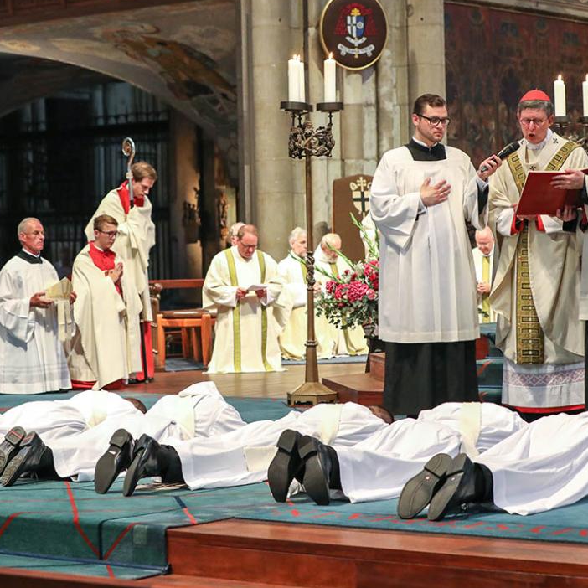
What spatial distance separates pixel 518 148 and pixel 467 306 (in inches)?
37.6

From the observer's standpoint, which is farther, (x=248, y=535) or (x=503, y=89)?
(x=503, y=89)

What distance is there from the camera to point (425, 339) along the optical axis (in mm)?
11813

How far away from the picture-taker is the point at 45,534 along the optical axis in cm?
798

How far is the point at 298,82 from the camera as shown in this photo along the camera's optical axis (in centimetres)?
1372

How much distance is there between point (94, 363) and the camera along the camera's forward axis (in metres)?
17.7

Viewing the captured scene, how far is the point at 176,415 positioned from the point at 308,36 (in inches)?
531

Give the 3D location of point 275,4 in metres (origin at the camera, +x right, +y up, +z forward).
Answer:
(-0.19, 3.02, 22.82)

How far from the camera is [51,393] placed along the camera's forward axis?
17.4m

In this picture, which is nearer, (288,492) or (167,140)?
(288,492)

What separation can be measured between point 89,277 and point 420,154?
247 inches

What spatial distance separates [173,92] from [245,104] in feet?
19.3

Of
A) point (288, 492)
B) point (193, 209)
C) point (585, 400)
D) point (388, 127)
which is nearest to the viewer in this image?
point (288, 492)

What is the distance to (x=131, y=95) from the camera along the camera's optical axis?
35.1 meters

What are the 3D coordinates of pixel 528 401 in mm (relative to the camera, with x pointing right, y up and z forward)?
(1289, -593, 12040)

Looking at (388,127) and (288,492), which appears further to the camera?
(388,127)

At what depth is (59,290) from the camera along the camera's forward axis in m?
17.2

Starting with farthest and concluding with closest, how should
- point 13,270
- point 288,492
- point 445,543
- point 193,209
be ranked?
point 193,209
point 13,270
point 288,492
point 445,543

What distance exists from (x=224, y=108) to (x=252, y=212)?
18.6ft

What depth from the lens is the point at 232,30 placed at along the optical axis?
25673 mm

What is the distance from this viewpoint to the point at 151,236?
18.9 meters

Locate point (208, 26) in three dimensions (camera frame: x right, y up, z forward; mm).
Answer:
(-1013, 3156, 25794)

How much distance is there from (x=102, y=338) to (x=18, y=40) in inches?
443
